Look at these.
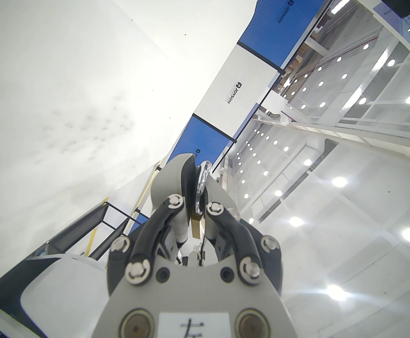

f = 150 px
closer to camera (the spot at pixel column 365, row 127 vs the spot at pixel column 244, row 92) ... The spot at pixel column 244, row 92.
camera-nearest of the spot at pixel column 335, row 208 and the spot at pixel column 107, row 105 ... The spot at pixel column 107, row 105.
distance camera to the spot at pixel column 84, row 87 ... 0.13 m.
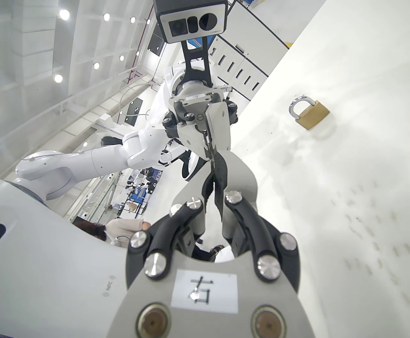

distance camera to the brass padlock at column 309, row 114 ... 0.25 m.
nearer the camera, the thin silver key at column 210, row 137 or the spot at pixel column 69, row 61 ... The thin silver key at column 210, row 137.
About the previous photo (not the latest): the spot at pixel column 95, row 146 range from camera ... 0.19 m.
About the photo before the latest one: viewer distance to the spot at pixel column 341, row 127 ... 6.64 m.
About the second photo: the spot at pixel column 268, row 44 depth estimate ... 1.73 m.
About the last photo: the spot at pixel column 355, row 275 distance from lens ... 0.14 m.
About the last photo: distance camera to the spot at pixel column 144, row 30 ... 4.95 m.
